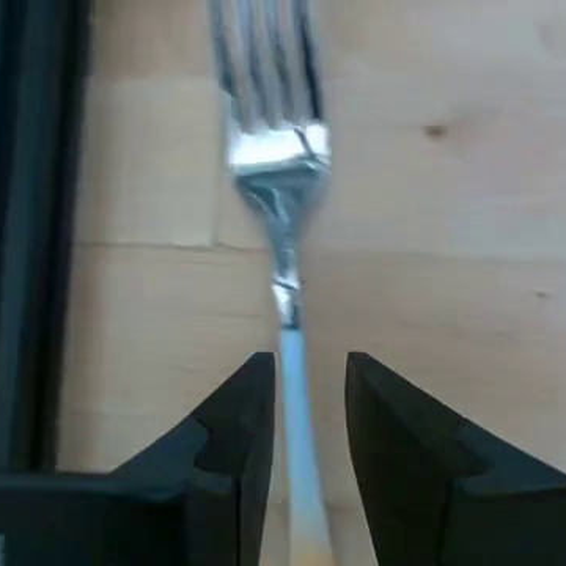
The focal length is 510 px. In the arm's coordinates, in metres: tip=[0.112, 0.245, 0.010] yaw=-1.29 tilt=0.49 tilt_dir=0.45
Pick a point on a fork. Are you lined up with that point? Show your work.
Fork: at (261, 29)
Going straight down, the gripper lands at: (308, 373)
Error right in the picture ~ -0.010 m
Error up in the picture ~ 0.094 m
Picture right, in the arm's axes = (cos(yaw), sin(yaw)) = (cos(-1.29), sin(-1.29)) = (0.277, -0.961)
Picture up, in the arm's axes = (-sin(yaw), cos(yaw)) = (0.961, 0.277)
Move = error right * picture right + error up * picture up = -0.010 * (0.277, -0.961) + 0.094 * (0.961, 0.277) = (0.088, 0.036) m
Target = tip + move = (0.112, 0.245) + (0.088, 0.036) = (0.200, 0.281) m
Distance to move = sqrt(0.088**2 + 0.036**2) = 0.095 m
Lined up (within 0.02 m)? 0.095 >= 0.02, so no
